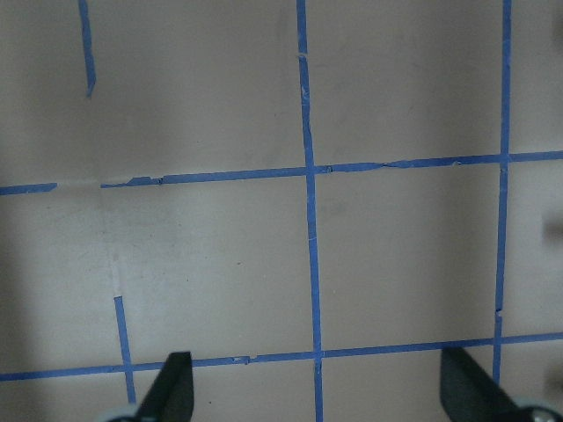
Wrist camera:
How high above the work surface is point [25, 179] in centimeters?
about 0.0 centimetres
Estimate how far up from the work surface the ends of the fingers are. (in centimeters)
about 35.1 centimetres
